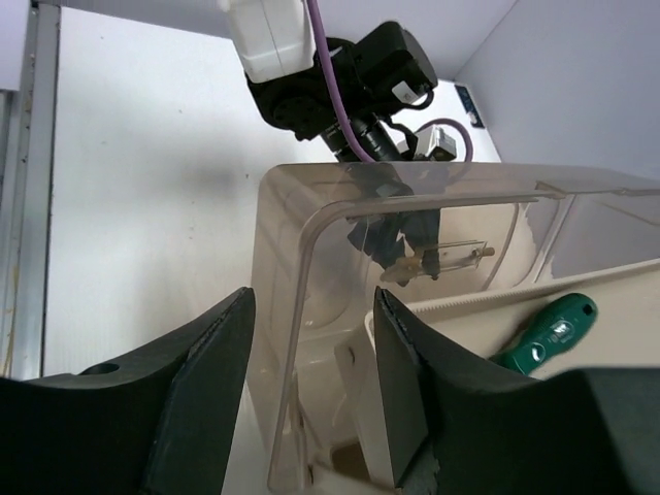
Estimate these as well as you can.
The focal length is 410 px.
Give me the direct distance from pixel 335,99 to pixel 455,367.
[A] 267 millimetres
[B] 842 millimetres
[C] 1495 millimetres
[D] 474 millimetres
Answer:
A
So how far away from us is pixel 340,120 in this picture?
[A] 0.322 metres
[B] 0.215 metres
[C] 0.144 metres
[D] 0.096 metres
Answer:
A
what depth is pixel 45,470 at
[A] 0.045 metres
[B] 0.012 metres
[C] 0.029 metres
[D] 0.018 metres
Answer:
A
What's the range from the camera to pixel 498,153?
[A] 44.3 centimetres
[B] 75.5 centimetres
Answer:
B
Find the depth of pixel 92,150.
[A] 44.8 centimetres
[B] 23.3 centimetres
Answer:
A
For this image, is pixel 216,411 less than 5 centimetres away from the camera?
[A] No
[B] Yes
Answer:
A
